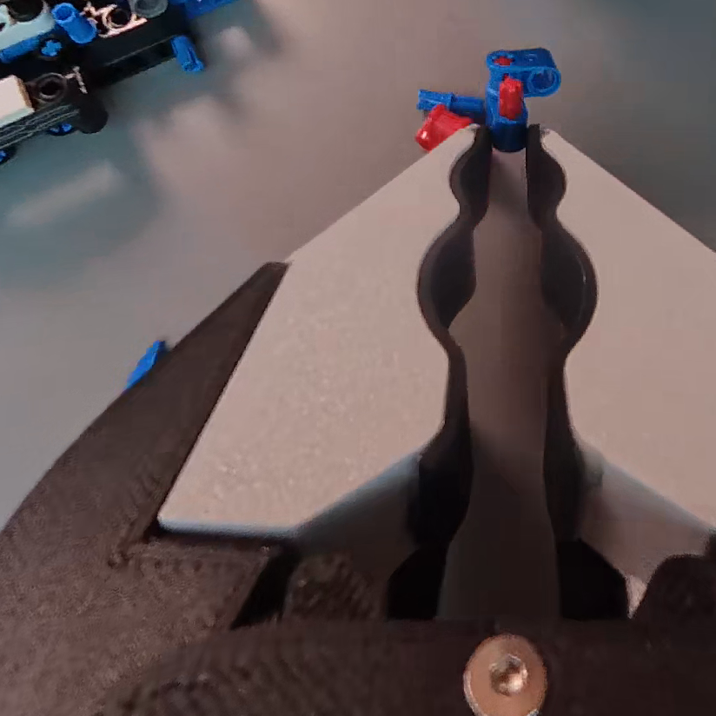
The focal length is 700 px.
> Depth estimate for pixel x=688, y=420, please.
It's about 0.072 meters away.
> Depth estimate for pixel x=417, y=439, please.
It's about 0.076 meters away.
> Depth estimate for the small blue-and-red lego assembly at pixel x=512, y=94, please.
It's about 0.131 meters away.
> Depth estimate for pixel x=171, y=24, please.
It's about 0.165 meters away.
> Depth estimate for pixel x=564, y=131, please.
It's about 0.154 meters away.
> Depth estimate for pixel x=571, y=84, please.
It's about 0.154 meters away.
